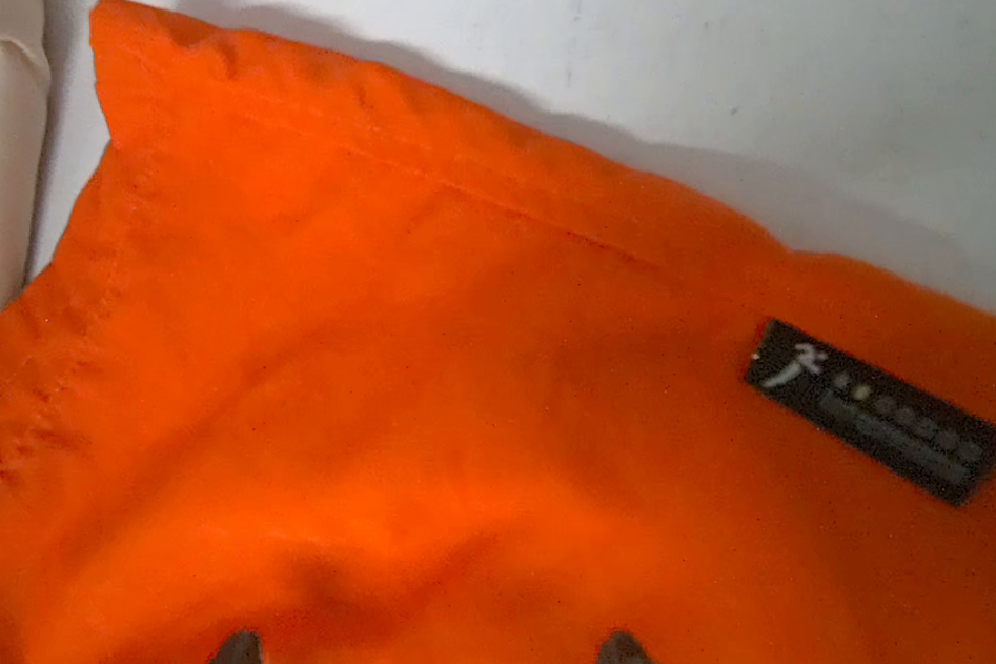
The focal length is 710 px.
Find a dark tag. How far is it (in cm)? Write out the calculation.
Position in the image: (941, 446)
Edges: (856, 449), (892, 376)
Span in the image = √((892 − 856)² + (449 − 376)²) = 81 px
Actual span ≈ 1.3 cm
Depth = focal length × actual span / span in the image = 710 × 1.3 / 81 = 11.4 cm
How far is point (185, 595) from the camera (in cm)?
18.5
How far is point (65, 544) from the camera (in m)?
0.20
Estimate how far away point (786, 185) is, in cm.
14.3
